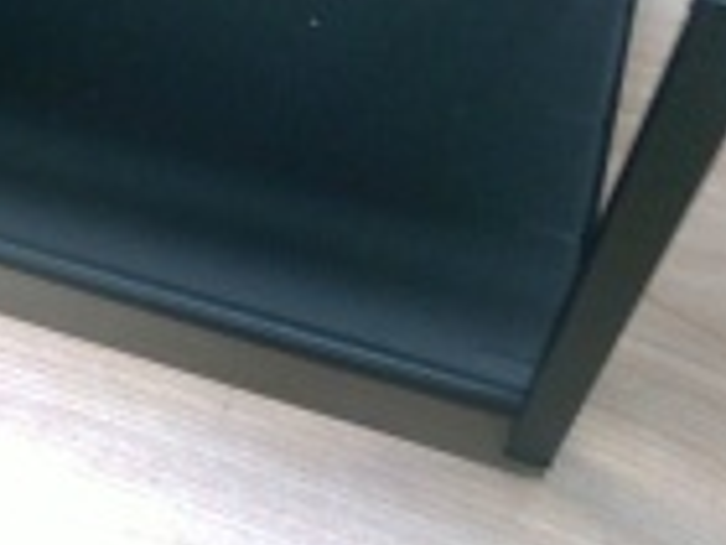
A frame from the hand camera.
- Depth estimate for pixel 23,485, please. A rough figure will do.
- approximately 24 cm
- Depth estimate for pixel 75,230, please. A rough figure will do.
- approximately 26 cm
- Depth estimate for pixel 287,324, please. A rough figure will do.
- approximately 25 cm
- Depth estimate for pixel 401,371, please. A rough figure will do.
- approximately 25 cm
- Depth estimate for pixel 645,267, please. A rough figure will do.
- approximately 19 cm
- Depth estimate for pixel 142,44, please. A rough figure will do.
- approximately 30 cm
